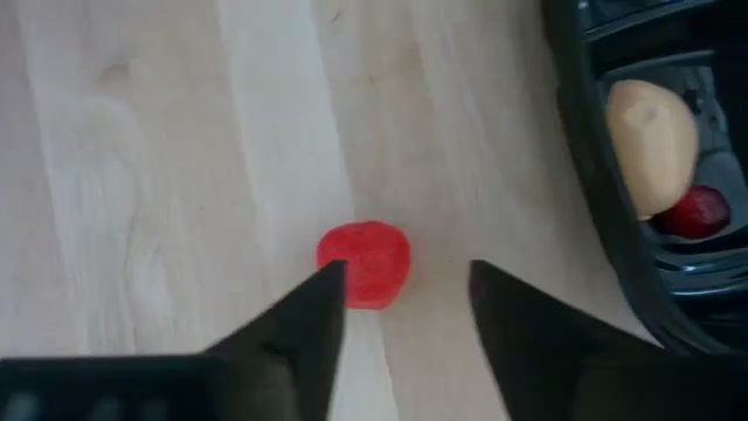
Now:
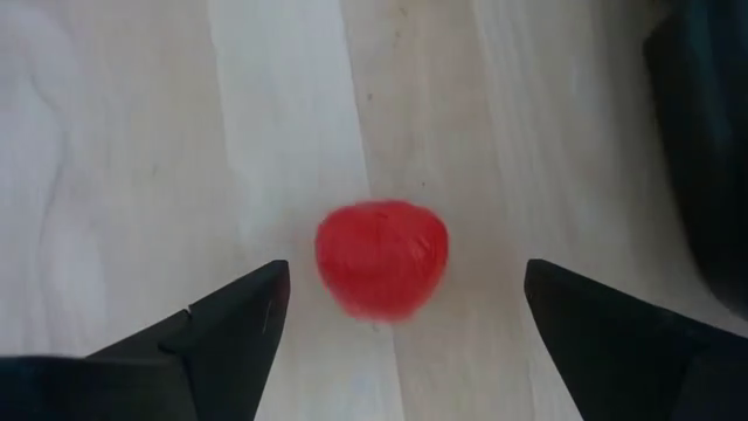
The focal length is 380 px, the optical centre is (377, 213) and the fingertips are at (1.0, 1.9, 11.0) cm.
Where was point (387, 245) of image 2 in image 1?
[367, 255]
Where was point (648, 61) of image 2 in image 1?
[558, 103]
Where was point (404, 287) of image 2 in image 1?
[379, 283]
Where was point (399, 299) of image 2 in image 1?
[379, 294]
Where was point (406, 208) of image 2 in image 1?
[378, 227]
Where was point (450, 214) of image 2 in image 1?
[415, 223]
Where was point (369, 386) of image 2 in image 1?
[364, 355]
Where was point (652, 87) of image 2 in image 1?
[562, 123]
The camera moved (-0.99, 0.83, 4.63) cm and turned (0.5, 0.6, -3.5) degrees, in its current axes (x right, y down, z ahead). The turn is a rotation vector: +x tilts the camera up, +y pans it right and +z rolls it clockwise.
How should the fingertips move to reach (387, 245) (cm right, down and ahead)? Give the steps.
Match in image 1: (367, 255)
Lens distortion: small
With the camera's turn undone = (367, 255) rotated by (-0.5, -0.6, 3.5) degrees = (360, 258)
Parallax in x = 360 - 387 = -27 px
Pixels from centre = 360 - 377 = -17 px
Depth = (focal length * move right - pixels from centre * move ahead) / parallax = (380 * (-0.99) - (-17) * 4.63) / (-27) = (-376.2 - (-78.71)) / (-27) = -297.49 / (-27) = 11.0 cm
Right of the camera = (x - centre x) * depth / focal length = (387 - 377) * 11.0 / 380 = 0.3 cm
Down from the camera = (y - centre y) * depth / focal length = (245 - 213) * 11.0 / 380 = 0.9 cm
Offset = (right, down, depth) - fingertips = (0.3, 0.9, 11.0) - (1.0, 1.9, 11.0) = (-0.7, -1.0, 0.0) cm
Is that point where the fingertips would close? yes
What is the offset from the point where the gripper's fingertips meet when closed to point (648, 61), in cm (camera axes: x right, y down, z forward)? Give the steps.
Match in image 1: (558, 103)
Lens distortion: small
With the camera's turn undone = (558, 103) rotated by (-0.5, -0.6, 3.5) degrees = (559, 118)
Parallax in x = 559 - 648 = -89 px
Pixels from centre = 559 - 377 = 182 px
Depth = (focal length * move right - pixels from centre * move ahead) / parallax = (380 * (-0.99) - 182 * 4.63) / (-89) = (-376.2 - 842.66) / (-89) = -1218.86 / (-89) = 13.7 cm
Right of the camera: about 9.9 cm
Down from the camera: about -5.6 cm
Offset = (right, down, depth) - fingertips = (9.9, -5.6, 13.7) - (1.0, 1.9, 11.0) = (8.9, -7.5, 2.7) cm
Is that point where the fingertips would close? no
